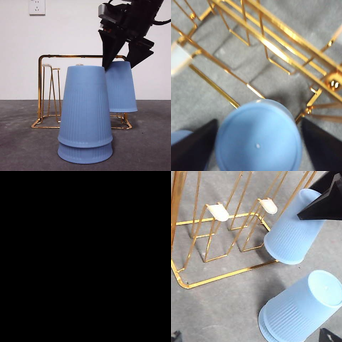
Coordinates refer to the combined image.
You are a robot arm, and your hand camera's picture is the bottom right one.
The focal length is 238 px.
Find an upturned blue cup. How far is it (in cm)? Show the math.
Position in the image: (292, 240)
Opposite edges: (282, 214), (315, 239)
Span in the image = sqrt((315 - 282)**2 + (239 - 214)**2) = 41 px
Actual span ~ 6.8 cm
Depth = focal length * actual span / span in the image = 238 * 6.8 / 41 = 39.5 cm
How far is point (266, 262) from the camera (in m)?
0.466
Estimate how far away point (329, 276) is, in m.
0.307
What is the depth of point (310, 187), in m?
0.393
